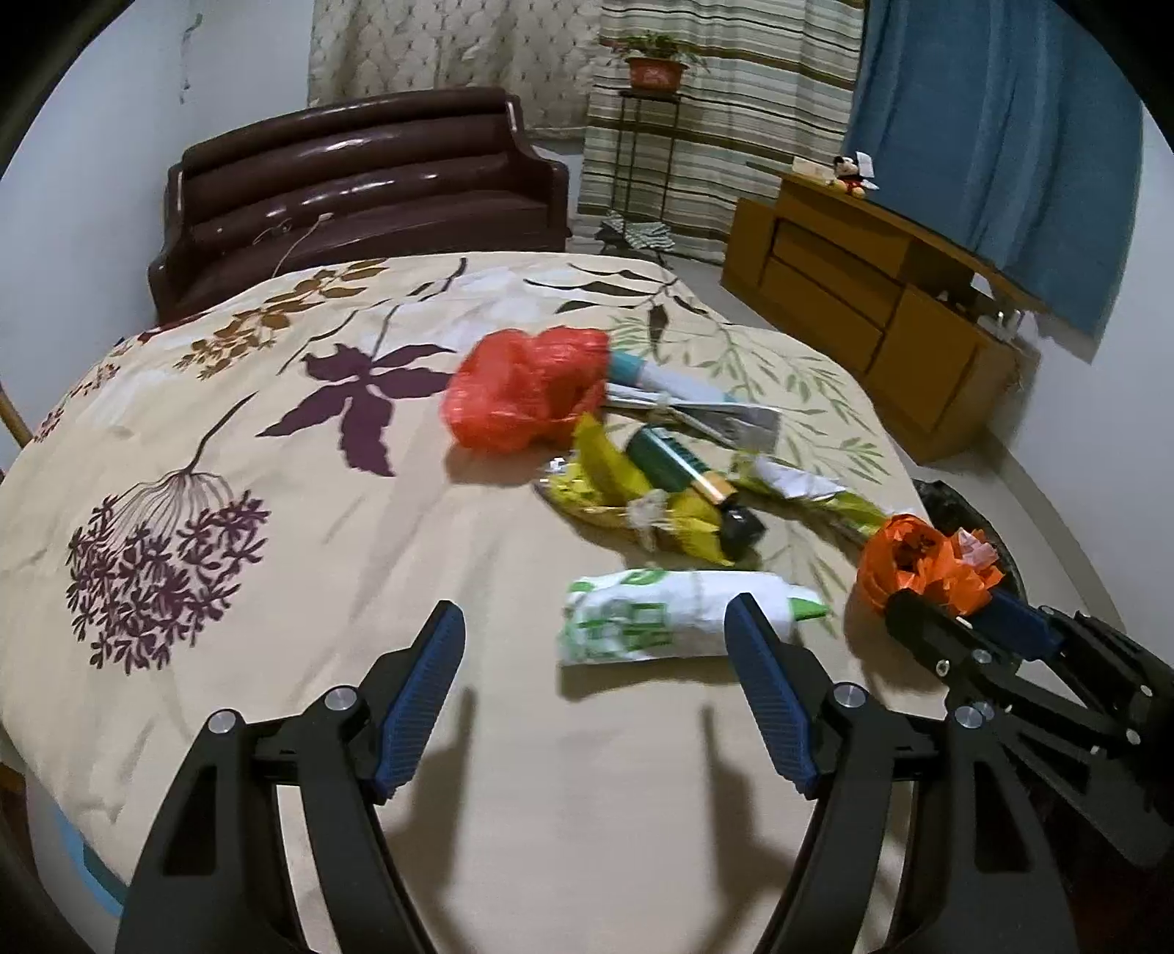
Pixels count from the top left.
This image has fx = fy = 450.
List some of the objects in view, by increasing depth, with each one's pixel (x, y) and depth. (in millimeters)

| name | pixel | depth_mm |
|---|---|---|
| white green tube | [647, 613] | 132 |
| yellow plastic wrapper | [858, 518] | 176 |
| yellow plastic wrapper | [598, 486] | 184 |
| green black marker | [669, 466] | 184 |
| red plastic bag | [515, 389] | 187 |
| black trash bin | [948, 511] | 374 |
| mickey mouse figurine | [853, 175] | 1212 |
| wooden cabinet | [857, 281] | 1246 |
| black plant stand | [615, 242] | 2021 |

